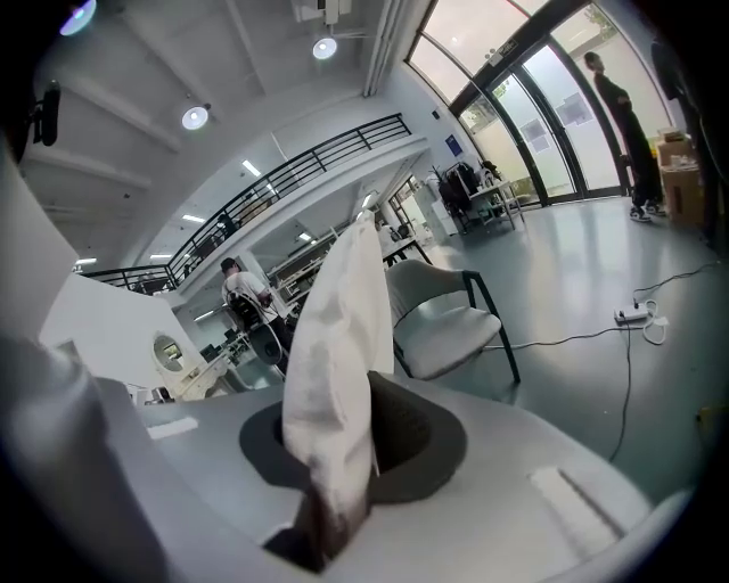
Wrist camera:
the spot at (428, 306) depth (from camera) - 6.2 feet.
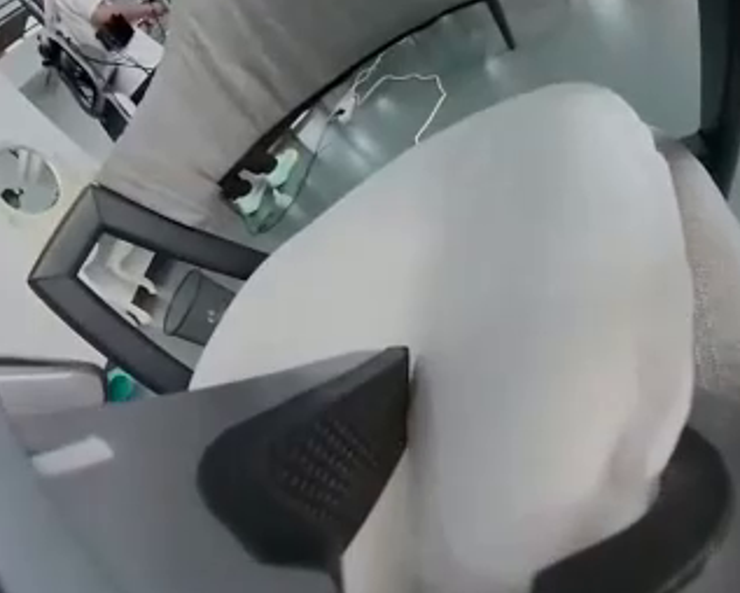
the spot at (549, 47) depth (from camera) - 2.7 feet.
